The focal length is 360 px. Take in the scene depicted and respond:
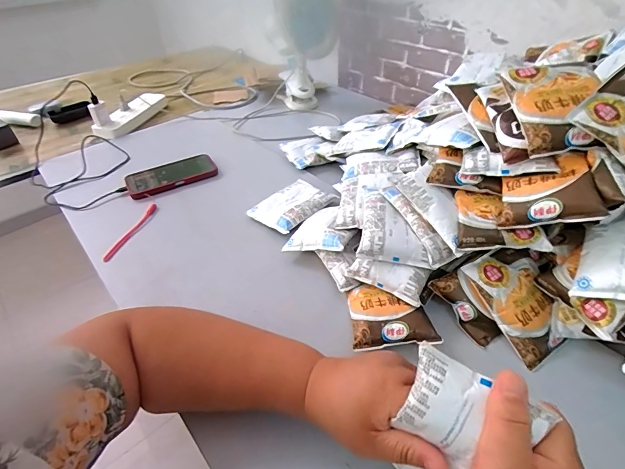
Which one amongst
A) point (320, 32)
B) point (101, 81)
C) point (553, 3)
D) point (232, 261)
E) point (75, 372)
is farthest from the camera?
point (101, 81)

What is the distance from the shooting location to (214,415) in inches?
13.73

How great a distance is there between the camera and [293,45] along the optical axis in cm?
97.3

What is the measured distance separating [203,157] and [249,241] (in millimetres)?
283

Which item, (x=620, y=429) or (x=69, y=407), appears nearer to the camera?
(x=69, y=407)

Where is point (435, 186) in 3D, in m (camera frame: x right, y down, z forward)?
(0.152, -0.060, 0.443)

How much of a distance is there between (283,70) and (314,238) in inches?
27.30

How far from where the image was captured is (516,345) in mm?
403

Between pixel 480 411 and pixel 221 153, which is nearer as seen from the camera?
pixel 480 411

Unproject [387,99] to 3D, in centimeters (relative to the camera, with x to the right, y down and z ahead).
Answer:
(20.5, -37.3, 98.3)

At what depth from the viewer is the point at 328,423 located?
0.975 ft

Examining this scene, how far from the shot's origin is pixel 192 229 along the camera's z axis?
62.2 cm

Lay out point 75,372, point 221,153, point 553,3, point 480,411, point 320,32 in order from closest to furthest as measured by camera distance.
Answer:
1. point 480,411
2. point 75,372
3. point 553,3
4. point 221,153
5. point 320,32

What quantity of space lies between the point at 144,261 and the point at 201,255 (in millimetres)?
87

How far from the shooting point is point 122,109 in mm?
973

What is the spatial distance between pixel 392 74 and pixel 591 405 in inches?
33.15

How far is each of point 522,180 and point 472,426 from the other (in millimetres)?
269

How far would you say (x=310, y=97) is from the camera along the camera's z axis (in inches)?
38.55

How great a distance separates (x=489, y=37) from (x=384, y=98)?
0.312m

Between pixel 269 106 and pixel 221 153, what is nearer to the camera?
pixel 221 153

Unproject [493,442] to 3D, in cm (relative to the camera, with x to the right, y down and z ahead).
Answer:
(11.5, 13.2, 23.1)

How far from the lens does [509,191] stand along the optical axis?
1.310 ft

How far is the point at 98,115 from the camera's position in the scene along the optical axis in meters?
0.906
